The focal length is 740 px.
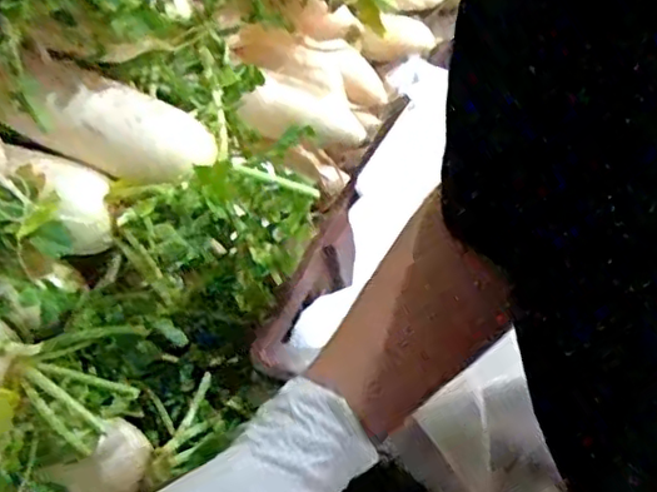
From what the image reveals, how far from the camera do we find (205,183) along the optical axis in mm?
539

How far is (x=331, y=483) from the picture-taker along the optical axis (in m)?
0.411

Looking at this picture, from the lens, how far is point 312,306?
658 mm

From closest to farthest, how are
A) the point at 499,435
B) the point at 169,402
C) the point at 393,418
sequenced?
the point at 393,418 → the point at 499,435 → the point at 169,402

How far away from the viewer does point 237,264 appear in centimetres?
64.6

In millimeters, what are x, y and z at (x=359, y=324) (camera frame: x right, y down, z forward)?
(19, 49, 445)

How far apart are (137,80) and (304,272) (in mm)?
220

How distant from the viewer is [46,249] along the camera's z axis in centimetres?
57.2

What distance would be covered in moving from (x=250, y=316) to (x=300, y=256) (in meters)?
0.070

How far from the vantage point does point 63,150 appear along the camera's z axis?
1.877ft

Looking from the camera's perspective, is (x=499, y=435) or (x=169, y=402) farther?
(x=169, y=402)

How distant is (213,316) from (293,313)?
6.9 centimetres

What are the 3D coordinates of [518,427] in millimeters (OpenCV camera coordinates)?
(136, 131, 513)

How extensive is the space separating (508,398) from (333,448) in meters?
0.163

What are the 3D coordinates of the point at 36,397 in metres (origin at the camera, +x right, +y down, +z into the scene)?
(-0.212, 0.112, 0.540)

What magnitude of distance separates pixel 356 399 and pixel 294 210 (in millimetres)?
223

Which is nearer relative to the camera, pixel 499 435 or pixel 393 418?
pixel 393 418

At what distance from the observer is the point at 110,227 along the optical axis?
580mm

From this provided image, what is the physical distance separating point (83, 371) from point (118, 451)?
0.219 ft

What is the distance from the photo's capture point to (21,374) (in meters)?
0.540

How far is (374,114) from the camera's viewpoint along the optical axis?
40.28 inches

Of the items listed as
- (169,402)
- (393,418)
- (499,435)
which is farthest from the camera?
(169,402)
